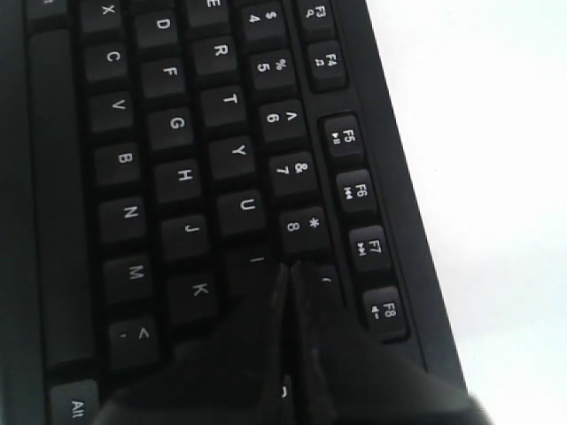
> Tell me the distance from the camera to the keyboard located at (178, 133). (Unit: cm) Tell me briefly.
Around 14.8 cm.
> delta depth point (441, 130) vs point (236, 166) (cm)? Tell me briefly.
About 2.8 cm further away.
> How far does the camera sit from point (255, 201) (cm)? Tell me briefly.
About 14.2 cm.
